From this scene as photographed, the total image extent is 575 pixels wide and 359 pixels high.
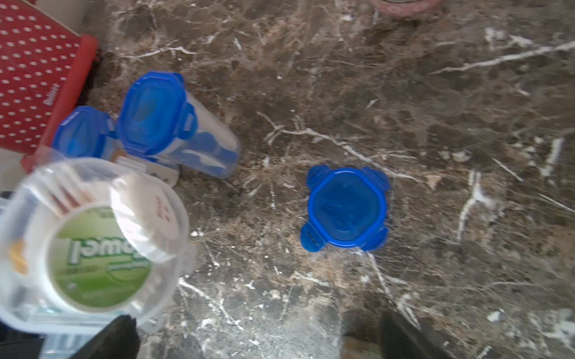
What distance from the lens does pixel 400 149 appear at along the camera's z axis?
0.31 metres

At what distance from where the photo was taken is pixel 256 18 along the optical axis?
413mm

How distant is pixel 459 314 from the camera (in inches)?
10.49

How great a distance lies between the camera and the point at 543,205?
0.882 ft

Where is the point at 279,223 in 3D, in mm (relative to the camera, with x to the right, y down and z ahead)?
(-12, 54, 334)

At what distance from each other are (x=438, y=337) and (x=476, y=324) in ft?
0.12

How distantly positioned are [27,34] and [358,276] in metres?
0.66

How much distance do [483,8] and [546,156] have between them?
0.17 m

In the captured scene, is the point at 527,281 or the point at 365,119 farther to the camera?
the point at 365,119

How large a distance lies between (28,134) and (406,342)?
0.67 metres

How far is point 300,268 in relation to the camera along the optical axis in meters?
0.32

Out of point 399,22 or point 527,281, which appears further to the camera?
point 399,22

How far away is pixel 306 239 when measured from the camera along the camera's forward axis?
30.8cm

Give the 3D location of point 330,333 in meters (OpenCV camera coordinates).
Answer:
(0.047, 0.164, 0.292)

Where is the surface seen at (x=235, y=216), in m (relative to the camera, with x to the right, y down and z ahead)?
(-0.075, 0.050, 0.352)

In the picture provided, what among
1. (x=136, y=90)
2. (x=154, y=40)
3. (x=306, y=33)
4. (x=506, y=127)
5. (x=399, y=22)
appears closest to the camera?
(x=136, y=90)

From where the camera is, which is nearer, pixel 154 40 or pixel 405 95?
pixel 405 95

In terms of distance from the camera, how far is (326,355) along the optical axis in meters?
0.29

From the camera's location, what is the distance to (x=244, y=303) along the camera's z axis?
12.77 inches

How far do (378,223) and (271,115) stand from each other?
198mm

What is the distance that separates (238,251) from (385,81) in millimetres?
281

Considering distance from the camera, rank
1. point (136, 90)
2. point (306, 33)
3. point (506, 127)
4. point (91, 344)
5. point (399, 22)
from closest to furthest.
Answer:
point (91, 344)
point (136, 90)
point (506, 127)
point (399, 22)
point (306, 33)

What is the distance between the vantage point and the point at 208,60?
1.393 ft
